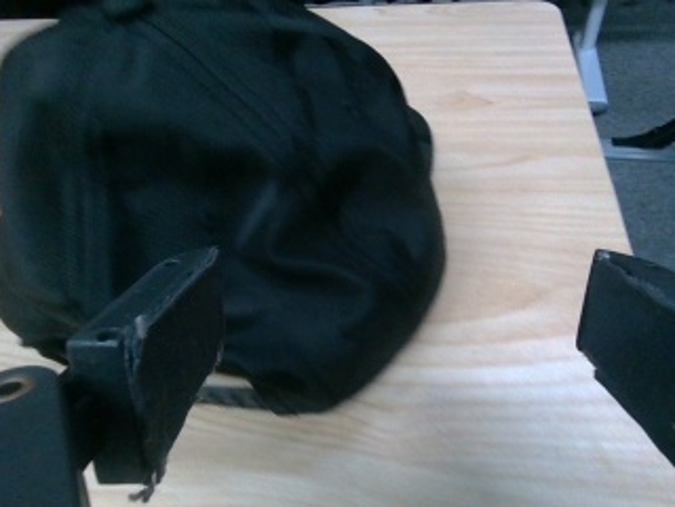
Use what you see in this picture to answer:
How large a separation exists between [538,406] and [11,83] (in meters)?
0.211

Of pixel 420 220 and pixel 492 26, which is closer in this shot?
pixel 420 220

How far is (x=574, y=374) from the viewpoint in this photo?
174 mm

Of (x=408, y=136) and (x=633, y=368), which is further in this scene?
(x=408, y=136)

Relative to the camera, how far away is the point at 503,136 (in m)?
0.284

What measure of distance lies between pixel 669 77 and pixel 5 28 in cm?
168.1

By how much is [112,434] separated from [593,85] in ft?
5.155

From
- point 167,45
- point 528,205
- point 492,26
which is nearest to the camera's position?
point 167,45

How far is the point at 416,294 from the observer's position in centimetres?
17.8

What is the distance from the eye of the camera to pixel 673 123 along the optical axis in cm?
109.7

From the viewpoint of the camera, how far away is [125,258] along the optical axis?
14.9 cm

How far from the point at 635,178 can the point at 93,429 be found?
4.227 ft

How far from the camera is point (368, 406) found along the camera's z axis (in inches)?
6.96

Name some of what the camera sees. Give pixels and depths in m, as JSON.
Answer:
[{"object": "cap", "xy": [216, 180], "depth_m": 0.146}]

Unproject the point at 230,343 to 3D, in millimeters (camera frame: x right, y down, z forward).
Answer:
(-35, 30, 154)

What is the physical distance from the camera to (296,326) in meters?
0.157

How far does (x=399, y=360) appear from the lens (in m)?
0.189

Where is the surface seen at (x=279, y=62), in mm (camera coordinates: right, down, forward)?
(-19, -65, 156)
